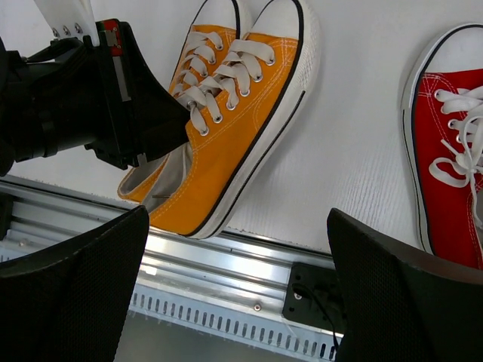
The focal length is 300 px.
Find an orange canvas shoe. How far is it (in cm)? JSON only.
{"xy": [244, 107], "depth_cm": 25.5}
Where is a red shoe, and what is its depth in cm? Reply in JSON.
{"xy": [443, 92], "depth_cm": 28.7}
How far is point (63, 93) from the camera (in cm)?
17.9
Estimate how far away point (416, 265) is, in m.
0.08
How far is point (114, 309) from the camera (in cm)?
11.1
